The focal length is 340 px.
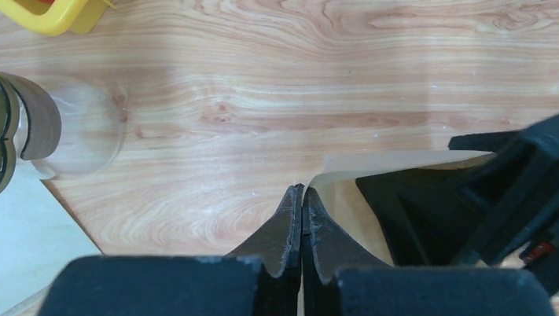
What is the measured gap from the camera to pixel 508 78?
12.45 inches

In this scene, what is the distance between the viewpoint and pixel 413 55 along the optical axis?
0.314 metres

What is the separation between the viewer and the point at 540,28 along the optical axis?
1.028 feet

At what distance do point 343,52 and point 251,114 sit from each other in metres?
0.104

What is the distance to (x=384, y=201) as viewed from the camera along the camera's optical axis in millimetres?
172

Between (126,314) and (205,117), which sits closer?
(126,314)

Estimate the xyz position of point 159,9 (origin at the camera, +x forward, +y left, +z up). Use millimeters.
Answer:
(310, 107, 134)

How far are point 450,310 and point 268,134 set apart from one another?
29.1cm

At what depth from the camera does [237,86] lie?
315mm

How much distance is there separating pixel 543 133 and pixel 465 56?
269 millimetres

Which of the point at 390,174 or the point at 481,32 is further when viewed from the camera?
the point at 481,32

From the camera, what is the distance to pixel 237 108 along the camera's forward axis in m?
0.316

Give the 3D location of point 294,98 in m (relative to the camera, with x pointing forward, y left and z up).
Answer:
(0.316, -0.014, 0.055)

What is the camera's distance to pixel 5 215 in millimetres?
309

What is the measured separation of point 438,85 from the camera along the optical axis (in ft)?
1.038

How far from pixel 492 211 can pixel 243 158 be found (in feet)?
0.783

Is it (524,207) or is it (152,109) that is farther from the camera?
(152,109)

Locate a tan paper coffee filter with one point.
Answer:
[394,163]
